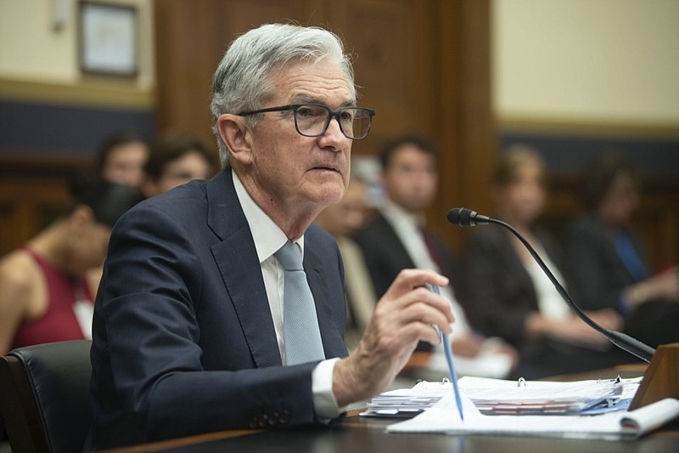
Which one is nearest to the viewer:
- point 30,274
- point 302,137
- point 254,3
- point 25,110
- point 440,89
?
point 302,137

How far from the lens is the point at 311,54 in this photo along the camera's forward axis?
357 cm

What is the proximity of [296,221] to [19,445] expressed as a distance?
716 millimetres

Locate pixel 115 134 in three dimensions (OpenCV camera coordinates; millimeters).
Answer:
(-932, -382, 7844)

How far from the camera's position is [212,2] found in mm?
9187

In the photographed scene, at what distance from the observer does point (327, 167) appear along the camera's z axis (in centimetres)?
357

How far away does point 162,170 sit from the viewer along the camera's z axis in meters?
6.73

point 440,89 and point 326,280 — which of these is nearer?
point 326,280

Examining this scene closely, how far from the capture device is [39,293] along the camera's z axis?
6.24m

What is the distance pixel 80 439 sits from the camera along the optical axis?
3389mm

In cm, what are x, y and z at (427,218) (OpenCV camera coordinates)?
(52, -5, 1114)

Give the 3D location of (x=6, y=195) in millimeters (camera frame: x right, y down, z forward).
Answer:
(-1433, -135, 8102)

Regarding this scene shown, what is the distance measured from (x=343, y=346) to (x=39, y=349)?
2.21ft

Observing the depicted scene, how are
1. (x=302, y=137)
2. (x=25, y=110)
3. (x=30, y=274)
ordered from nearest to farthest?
(x=302, y=137), (x=30, y=274), (x=25, y=110)

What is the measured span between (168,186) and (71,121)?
6.00ft

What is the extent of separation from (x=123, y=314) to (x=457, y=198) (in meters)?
8.40

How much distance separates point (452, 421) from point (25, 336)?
356 centimetres

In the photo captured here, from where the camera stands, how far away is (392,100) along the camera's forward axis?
11.0 meters

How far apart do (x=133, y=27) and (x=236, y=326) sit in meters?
5.56

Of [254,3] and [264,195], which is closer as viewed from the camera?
[264,195]

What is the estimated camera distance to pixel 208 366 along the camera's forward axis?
10.6 feet

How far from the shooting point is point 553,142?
11898mm

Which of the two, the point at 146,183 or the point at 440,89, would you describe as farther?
the point at 440,89
